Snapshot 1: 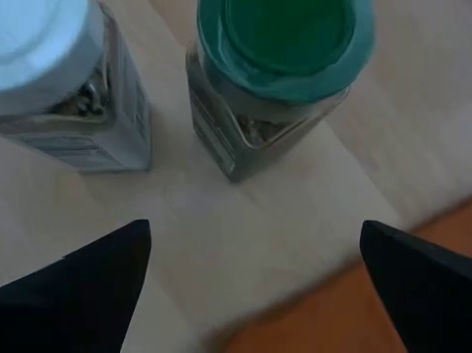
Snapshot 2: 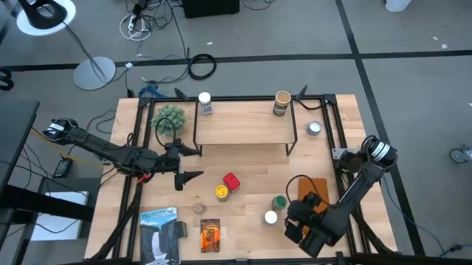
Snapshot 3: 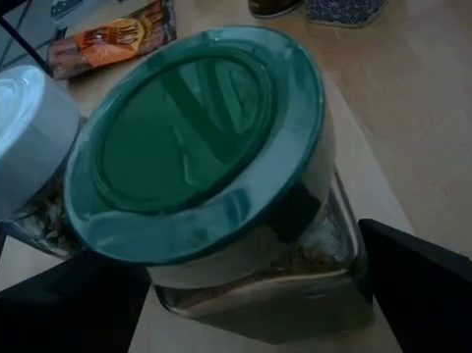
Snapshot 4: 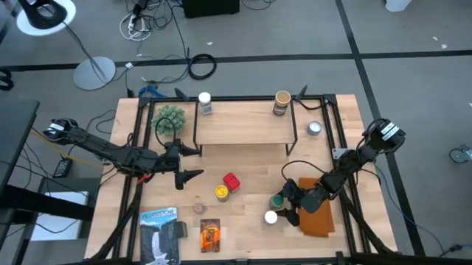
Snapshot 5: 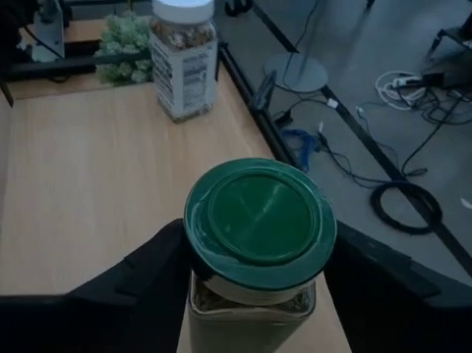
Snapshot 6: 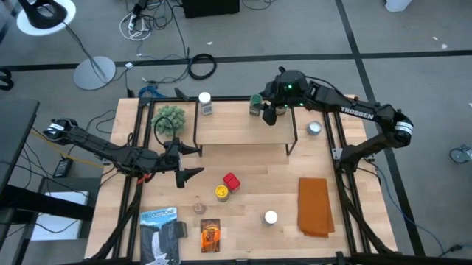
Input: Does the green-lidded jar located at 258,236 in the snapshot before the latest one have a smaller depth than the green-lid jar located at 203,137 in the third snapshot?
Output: No
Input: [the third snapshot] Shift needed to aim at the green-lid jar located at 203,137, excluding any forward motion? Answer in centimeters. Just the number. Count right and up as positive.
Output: (-1.4, 4.2)
